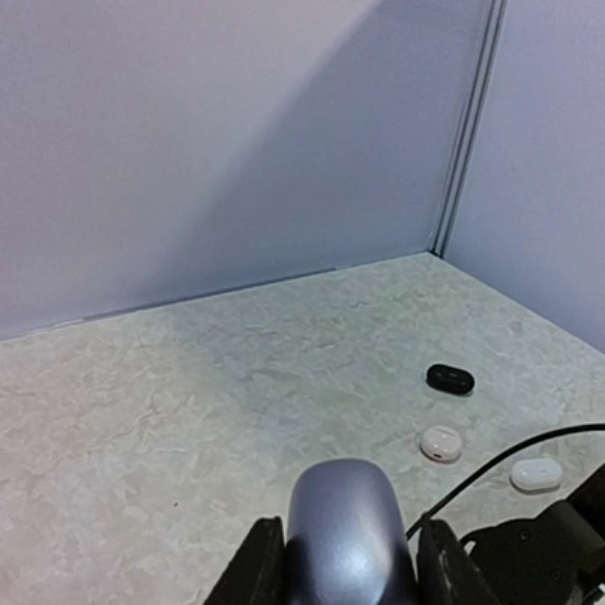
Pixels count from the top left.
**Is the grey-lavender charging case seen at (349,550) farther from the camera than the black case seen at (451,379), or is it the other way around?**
The black case

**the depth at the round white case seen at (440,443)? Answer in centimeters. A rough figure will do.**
55 cm

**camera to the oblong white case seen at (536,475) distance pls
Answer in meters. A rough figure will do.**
0.53 m

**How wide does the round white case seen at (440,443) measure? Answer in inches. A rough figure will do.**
2 in

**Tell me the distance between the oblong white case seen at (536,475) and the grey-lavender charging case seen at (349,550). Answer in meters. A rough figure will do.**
0.52 m

